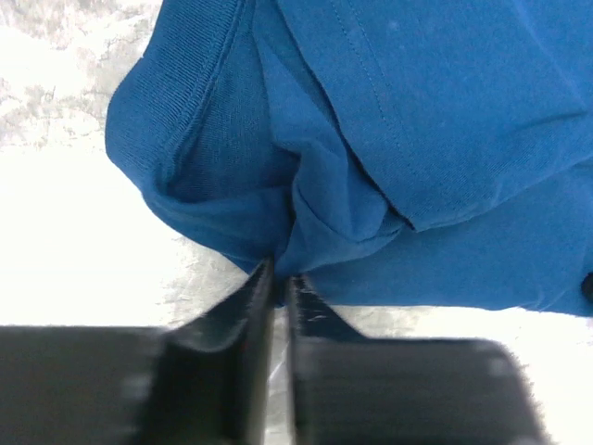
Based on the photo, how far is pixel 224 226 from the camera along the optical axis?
0.449 ft

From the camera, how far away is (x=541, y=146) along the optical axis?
5.67 inches

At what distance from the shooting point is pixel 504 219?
0.533 ft

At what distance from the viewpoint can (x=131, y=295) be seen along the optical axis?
14.5cm

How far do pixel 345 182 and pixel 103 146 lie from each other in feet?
0.29

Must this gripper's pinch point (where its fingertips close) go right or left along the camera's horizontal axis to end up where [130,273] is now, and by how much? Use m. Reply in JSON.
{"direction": "left", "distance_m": 0.060}

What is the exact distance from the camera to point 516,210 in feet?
0.53

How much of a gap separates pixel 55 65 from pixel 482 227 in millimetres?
179

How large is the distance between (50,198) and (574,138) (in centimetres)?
20.6

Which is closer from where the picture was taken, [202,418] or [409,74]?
[202,418]

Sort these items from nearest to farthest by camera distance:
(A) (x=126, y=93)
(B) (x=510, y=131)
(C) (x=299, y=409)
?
(C) (x=299, y=409), (A) (x=126, y=93), (B) (x=510, y=131)

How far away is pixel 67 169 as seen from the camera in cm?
13.0

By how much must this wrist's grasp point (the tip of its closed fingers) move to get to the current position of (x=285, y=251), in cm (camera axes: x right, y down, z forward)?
(0.2, -0.7, -0.8)

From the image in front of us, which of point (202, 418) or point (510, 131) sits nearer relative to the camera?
point (202, 418)

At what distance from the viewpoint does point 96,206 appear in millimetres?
135

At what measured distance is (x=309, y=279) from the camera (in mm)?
150

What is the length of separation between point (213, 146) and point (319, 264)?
6.0cm

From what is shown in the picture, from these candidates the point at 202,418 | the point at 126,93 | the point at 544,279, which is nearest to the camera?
the point at 202,418

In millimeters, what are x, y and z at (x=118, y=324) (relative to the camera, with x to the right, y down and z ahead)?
(-72, 41, 146)

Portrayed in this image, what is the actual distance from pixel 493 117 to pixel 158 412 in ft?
0.52

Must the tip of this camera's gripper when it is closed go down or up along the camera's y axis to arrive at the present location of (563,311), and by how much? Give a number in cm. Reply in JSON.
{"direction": "down", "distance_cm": 2.9}

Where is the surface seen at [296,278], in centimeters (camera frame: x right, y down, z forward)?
(0.0, 1.8, 12.0)

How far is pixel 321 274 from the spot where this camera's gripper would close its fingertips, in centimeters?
1.7

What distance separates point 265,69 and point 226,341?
10.2cm

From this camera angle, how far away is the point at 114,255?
140 mm

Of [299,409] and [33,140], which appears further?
[33,140]

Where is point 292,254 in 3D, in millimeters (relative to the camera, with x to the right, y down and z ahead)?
(-1, 11, 138)
